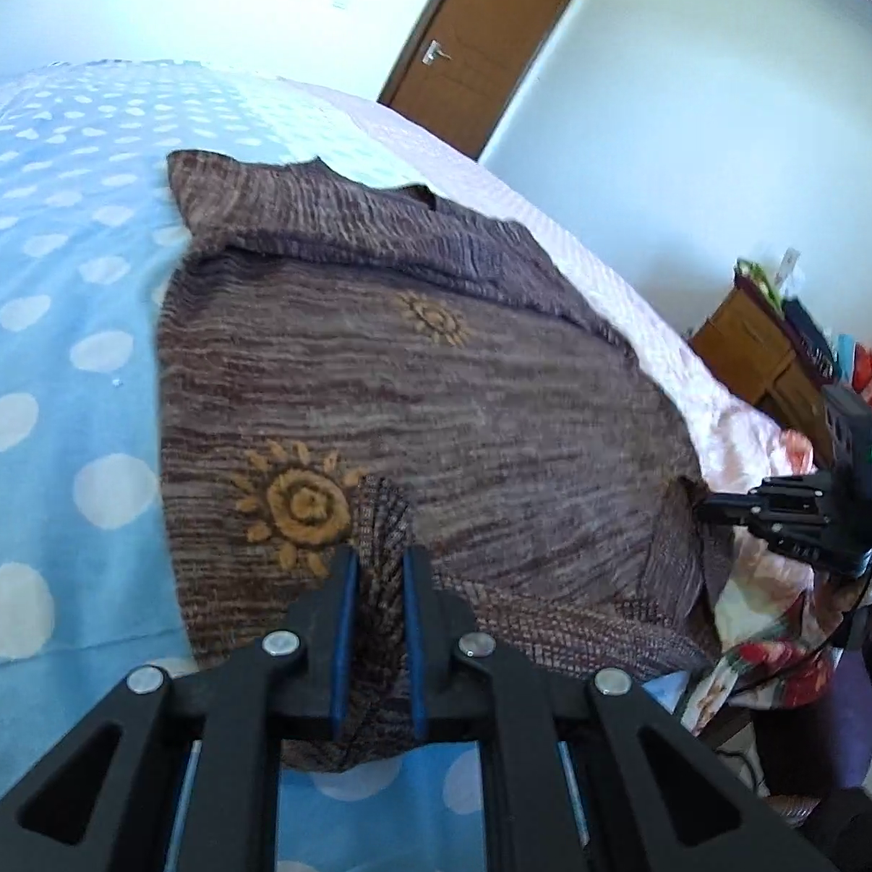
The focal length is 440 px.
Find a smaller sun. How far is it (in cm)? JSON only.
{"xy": [426, 314], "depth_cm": 25.2}
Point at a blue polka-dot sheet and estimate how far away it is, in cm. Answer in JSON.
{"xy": [9, 546], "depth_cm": 9.5}
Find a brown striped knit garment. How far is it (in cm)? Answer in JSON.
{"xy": [382, 370], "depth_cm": 20.3}
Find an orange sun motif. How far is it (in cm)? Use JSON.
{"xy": [298, 501], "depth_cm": 14.7}
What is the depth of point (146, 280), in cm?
19.1
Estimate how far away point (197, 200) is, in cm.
23.1
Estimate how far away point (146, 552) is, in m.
0.118
